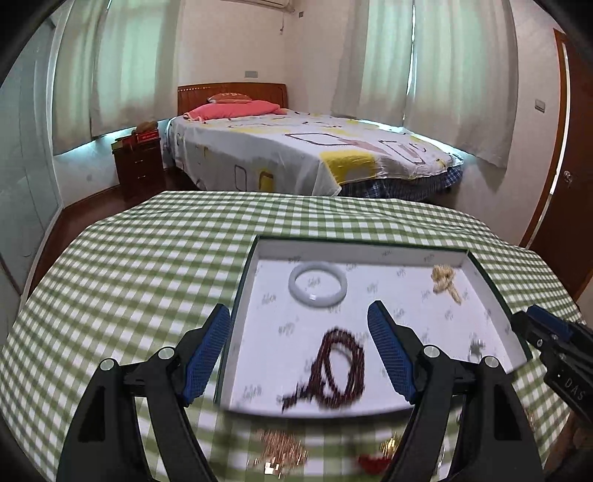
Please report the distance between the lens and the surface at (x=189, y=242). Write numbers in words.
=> Thirty-three centimetres.
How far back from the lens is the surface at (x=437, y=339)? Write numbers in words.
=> Twenty centimetres.
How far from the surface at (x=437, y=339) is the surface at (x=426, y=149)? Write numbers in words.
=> One hundred thirty-six centimetres.
